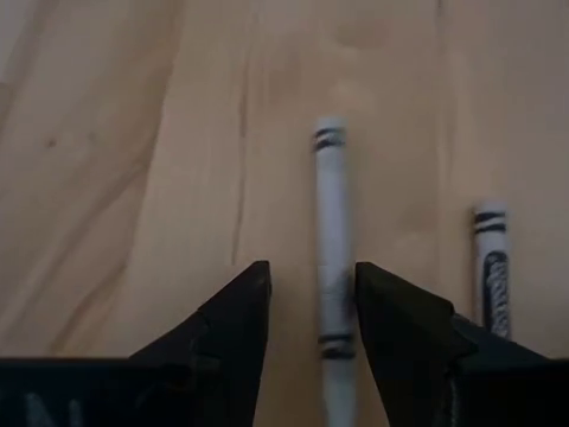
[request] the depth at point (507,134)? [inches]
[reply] 4.6
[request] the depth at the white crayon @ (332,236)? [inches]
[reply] 4.1
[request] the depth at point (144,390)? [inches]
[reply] 1.3
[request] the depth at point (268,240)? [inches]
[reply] 4.1
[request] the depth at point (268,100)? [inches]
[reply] 4.5
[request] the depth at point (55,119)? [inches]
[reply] 4.2
